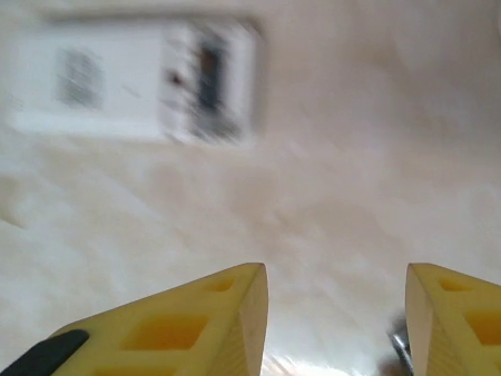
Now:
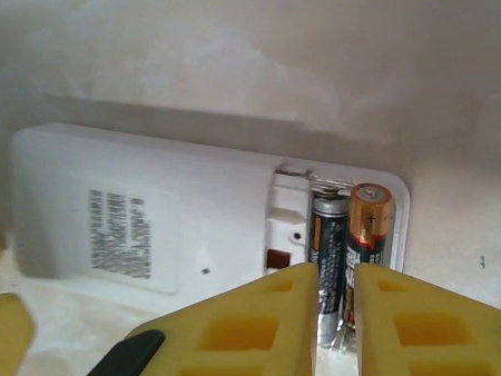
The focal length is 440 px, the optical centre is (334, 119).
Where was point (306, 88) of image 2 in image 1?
out of view
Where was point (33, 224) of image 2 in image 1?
[27, 60]
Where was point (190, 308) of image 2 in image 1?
on the gripper
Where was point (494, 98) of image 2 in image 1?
[325, 9]
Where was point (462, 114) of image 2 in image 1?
[306, 17]
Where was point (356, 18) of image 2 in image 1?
out of view
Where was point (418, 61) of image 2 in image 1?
out of view
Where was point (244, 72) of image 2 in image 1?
out of view
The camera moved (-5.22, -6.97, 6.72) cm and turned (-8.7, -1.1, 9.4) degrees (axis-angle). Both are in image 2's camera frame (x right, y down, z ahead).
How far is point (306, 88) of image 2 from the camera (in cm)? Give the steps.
Match in image 1: out of view, so can't triangulate
Estimated depth ≈ 12.7 cm
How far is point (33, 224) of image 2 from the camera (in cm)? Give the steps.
Match in image 1: (27, 60)
Lens distortion: small
Corrected for the turn = (27, 60) rotated by (8.7, 1.1, -9.4) degrees = (21, 43)
Parallax in y = 43 − 224 = -181 px
Pixels from centre = 43 − 119 = -76 px
Depth = (focal length × move down − pixels from centre × move ahead) / parallax = (440 × (-6.97) − (-76) × 6.72) / (-181) = (-3066.8 − (-510.72)) / (-181) = -2556.08 / (-181) = 14.1 cm
